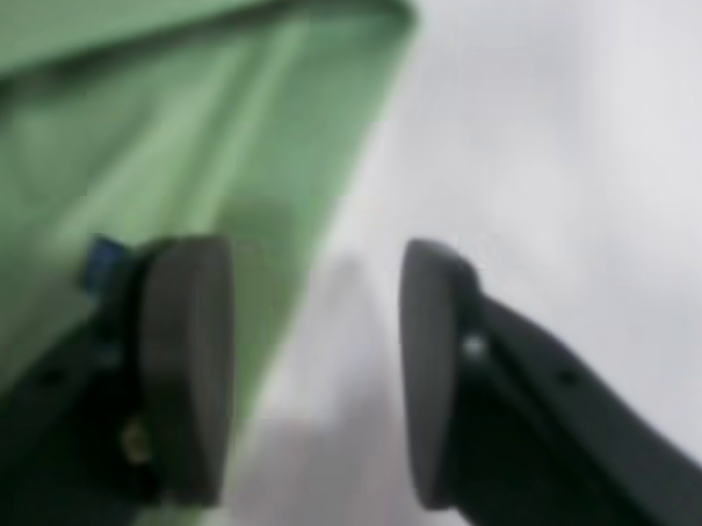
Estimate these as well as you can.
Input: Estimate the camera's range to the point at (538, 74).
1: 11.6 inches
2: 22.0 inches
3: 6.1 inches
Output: 3
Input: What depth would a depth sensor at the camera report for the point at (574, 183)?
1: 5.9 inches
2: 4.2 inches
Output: 1
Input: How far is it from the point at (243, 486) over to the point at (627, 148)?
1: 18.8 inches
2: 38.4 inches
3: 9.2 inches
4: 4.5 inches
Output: 4
